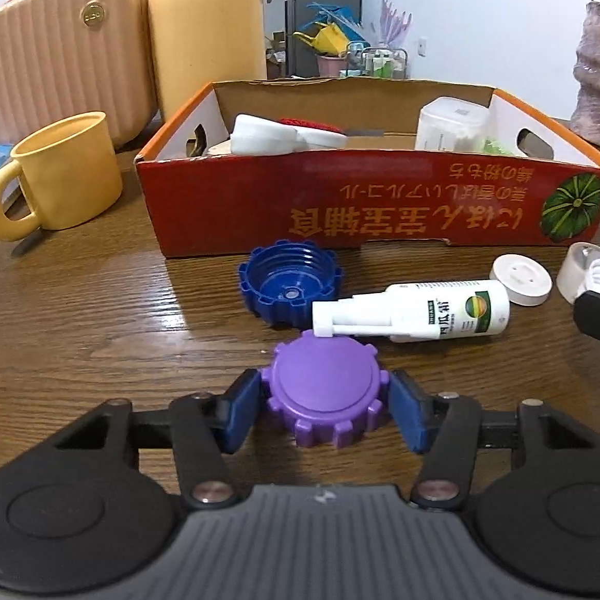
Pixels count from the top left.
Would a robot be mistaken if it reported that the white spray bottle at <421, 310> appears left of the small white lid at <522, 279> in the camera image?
no

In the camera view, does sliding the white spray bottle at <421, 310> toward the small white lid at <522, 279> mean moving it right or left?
right

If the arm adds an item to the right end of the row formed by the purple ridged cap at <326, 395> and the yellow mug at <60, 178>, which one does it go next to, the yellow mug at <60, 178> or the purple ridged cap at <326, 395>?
the purple ridged cap

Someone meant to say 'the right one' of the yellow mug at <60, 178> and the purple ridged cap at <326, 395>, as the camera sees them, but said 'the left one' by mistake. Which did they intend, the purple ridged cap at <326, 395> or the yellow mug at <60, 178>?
the purple ridged cap

